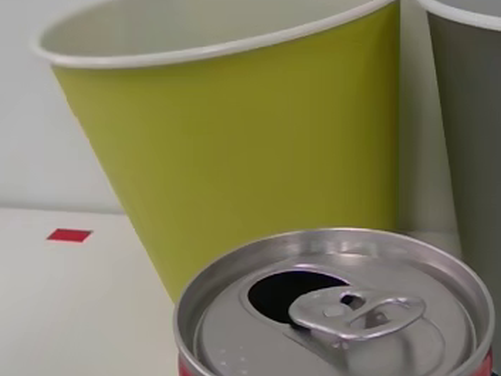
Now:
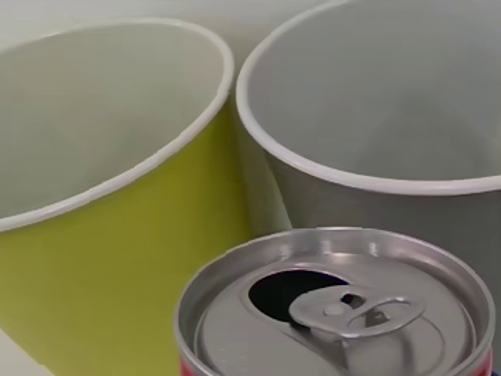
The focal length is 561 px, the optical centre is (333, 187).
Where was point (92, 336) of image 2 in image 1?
[222, 237]
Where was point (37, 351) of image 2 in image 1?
[164, 251]
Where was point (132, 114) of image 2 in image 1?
hidden
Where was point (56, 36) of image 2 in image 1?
out of view
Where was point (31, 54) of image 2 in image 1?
out of view
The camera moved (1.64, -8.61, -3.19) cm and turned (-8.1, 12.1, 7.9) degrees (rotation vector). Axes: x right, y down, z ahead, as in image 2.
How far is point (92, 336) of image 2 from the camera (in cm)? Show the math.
In image 1: (222, 237)
Lens distortion: small
Corrected for the turn = (222, 237) rotated by (8.1, -12.1, -7.9) degrees = (96, 182)
Parallax in y = 182 - 336 = -154 px
Pixels from centre = 182 - 187 = -5 px
Depth = (focal length · move down - pixels from centre · move ahead) / parallax = (561 · (-8.61) - (-5) · (-3.19)) / (-154) = (-4830.21 - 15.95) / (-154) = -4846.16 / (-154) = 31.5 cm
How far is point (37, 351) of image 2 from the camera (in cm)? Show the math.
In image 1: (164, 251)
Lens distortion: small
Corrected for the turn = (164, 251) rotated by (8.1, -12.1, -7.9) degrees = (32, 207)
Parallax in y = 207 - 351 = -144 px
Pixels from centre = 207 - 187 = 20 px
Depth = (focal length · move down - pixels from centre · move ahead) / parallax = (561 · (-8.61) - 20 · (-3.19)) / (-144) = (-4830.21 - (-63.8)) / (-144) = -4766.41 / (-144) = 33.1 cm
